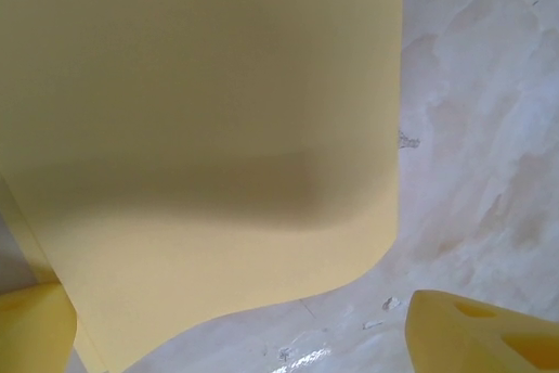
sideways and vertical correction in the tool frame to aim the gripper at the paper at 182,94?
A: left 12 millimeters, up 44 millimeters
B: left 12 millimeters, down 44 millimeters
A
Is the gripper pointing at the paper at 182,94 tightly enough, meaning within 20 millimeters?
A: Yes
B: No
B
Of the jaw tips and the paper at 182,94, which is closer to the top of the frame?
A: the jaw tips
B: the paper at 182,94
B
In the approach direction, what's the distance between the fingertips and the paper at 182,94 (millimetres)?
13 millimeters
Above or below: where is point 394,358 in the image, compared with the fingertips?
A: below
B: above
A
